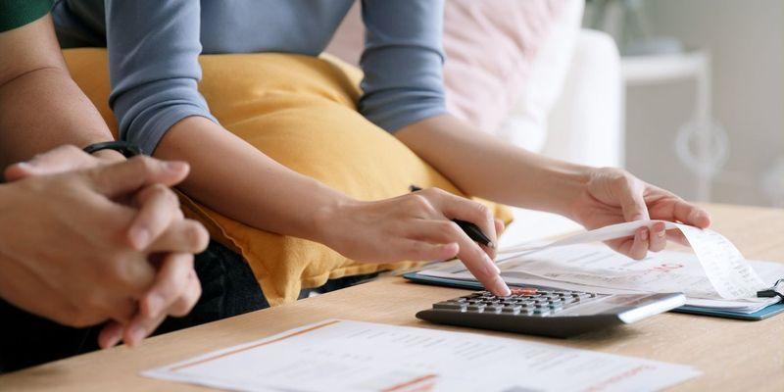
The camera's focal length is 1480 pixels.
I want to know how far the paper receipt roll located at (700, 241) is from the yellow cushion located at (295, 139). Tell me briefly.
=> Roughly 35.6 centimetres in a straight line.
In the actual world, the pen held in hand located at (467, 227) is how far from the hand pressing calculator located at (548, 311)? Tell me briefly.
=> My estimate is 13.8 centimetres.
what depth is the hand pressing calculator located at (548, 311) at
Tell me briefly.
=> That's 99.8 centimetres.
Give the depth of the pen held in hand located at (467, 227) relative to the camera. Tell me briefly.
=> 111.6 centimetres.
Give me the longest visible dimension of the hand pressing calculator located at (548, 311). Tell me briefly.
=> Roughly 18.1 centimetres.
